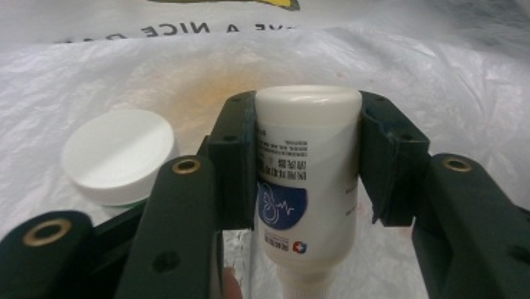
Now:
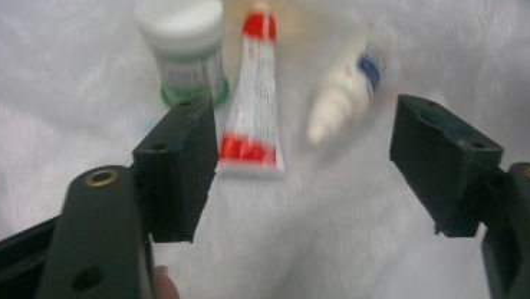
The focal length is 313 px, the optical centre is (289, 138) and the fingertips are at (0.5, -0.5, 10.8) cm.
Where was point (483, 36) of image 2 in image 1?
[486, 125]
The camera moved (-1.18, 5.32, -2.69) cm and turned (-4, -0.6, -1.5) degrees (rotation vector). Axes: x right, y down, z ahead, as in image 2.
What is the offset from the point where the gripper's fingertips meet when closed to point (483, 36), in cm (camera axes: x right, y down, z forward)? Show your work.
Same point in image 1: (486, 125)
Lens distortion: small
Corrected for the turn = (486, 125) rotated by (4, 0.6, 1.5) degrees = (492, 108)
Parallax in y = 108 - 36 = 72 px
Pixels from centre = 108 - 138 = -30 px
Depth = (focal length × move down - pixels from centre × move ahead) / parallax = (313 × 5.32 - (-30) × (-2.69)) / 72 = (1665.16 - 80.7) / 72 = 1584.46 / 72 = 22.0 cm
Right of the camera ≈ 13.8 cm
Down from the camera ≈ -7.3 cm
From the fingertips = (right, down, depth) - fingertips = (13.8, -7.3, 22.0) - (0.5, -0.5, 10.8) = (13.3, -6.8, 11.2) cm
If I closed now, would that point be between the fingertips? no
